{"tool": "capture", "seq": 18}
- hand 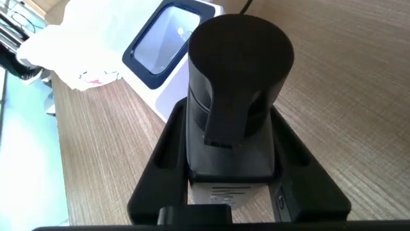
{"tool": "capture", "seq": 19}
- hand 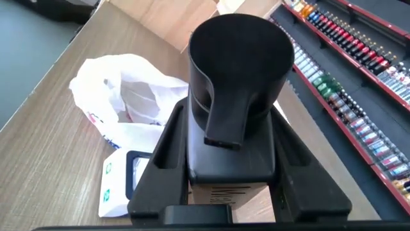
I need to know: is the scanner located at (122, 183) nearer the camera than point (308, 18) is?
yes
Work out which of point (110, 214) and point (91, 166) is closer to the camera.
point (110, 214)
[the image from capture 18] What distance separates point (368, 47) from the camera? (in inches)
7
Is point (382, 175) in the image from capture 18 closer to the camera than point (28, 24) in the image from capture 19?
yes
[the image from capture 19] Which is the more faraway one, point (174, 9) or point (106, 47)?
point (174, 9)
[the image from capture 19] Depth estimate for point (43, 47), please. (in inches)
53
